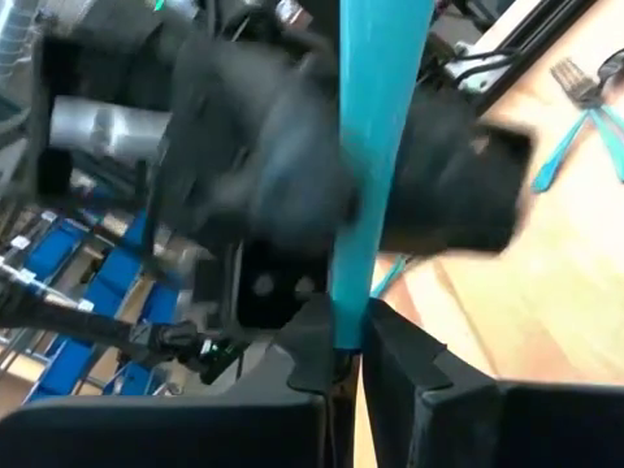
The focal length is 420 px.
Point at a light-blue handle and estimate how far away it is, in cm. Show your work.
Location: (545, 176)
Edge pixels: (536, 192), (585, 110)
Span in pixels = √((585 − 536)² + (192 − 110)²) = 96 px
Real span ≈ 9.1 cm
Distance = focal length × real span ÷ span in pixels = 420 × 9.1 ÷ 96 = 39.8 cm
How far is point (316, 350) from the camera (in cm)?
7.3
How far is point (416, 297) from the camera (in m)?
0.451
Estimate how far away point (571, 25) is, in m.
0.491
